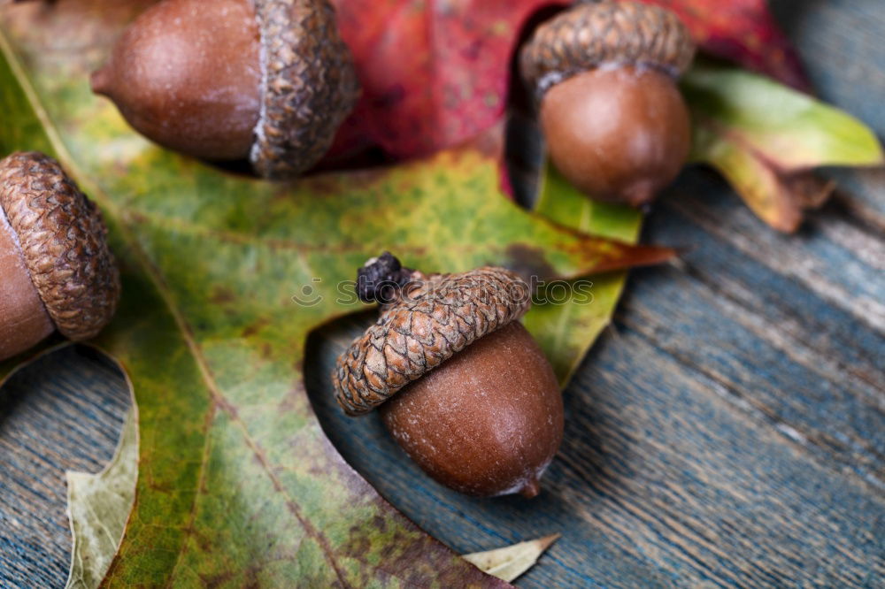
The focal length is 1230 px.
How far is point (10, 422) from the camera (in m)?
0.121
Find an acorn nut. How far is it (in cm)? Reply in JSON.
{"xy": [456, 377], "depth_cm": 11.2}
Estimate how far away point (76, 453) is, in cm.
12.1
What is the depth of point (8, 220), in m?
0.112
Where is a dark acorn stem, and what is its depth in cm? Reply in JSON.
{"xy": [382, 279], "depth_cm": 11.6}
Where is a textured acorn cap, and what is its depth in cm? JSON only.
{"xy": [426, 332], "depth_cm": 10.9}
